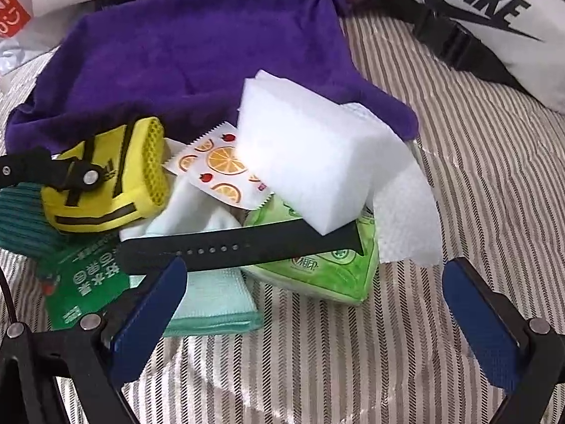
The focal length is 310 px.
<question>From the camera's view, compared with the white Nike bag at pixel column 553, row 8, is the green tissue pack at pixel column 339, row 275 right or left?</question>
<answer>Left.</answer>
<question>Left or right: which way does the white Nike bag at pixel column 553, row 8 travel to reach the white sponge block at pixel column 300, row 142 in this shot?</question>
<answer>Left.</answer>
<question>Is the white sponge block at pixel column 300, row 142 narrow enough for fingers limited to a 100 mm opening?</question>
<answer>Yes.</answer>
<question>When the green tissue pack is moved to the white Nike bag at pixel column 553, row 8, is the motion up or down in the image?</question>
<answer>Up.</answer>
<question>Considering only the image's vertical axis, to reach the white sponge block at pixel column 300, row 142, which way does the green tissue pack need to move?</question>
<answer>Up.</answer>
